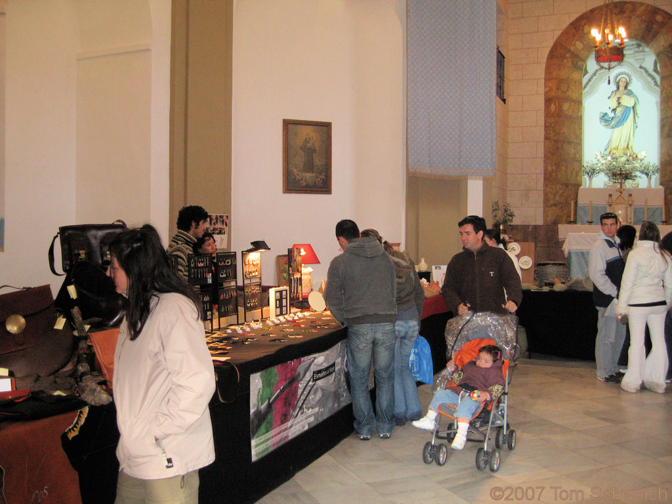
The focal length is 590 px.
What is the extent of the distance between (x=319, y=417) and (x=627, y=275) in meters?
3.38

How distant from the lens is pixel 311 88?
316 inches

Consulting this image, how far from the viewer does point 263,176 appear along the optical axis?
25.4 feet

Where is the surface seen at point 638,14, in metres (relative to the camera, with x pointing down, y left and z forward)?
(-5.35, -6.81, 13.34)

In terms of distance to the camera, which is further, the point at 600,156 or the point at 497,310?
the point at 600,156

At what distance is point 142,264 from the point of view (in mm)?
1943

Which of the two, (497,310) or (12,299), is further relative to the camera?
(497,310)

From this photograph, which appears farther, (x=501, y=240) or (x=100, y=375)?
(x=501, y=240)

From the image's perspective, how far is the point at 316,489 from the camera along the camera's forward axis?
3633 mm

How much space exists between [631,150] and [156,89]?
12.1m

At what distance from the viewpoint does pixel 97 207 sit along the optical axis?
21.0 feet

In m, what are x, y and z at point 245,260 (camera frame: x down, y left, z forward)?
(0.06, 0.67, 4.36)

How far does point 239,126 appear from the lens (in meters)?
7.52

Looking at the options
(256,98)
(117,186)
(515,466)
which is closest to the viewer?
(515,466)

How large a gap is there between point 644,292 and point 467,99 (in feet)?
16.7

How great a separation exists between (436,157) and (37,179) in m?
5.81

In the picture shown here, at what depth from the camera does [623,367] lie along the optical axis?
676cm

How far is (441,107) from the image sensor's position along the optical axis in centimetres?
946

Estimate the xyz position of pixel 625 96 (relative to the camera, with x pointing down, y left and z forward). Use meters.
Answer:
(-3.82, -7.10, 14.51)

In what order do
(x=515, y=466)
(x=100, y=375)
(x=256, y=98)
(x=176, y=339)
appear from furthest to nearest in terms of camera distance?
(x=256, y=98), (x=515, y=466), (x=100, y=375), (x=176, y=339)

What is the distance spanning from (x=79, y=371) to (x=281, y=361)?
124 cm

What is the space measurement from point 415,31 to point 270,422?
7342 mm

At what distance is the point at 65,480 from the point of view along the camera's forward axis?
2.22 metres
